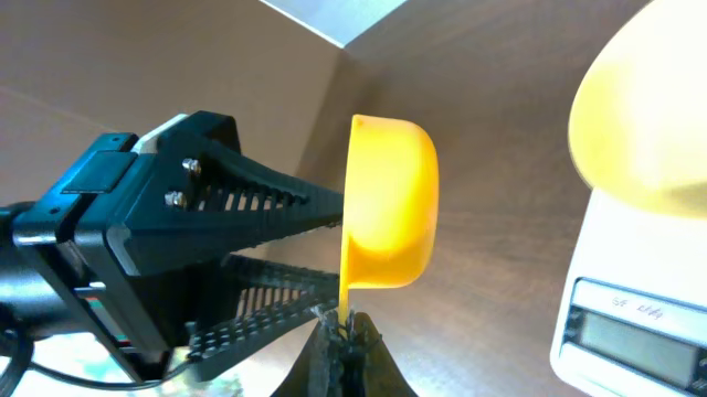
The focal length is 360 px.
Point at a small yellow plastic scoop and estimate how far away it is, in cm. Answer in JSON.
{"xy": [391, 191], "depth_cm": 10.0}
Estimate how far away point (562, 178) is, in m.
0.276
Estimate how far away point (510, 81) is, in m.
0.363
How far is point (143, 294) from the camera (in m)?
0.130
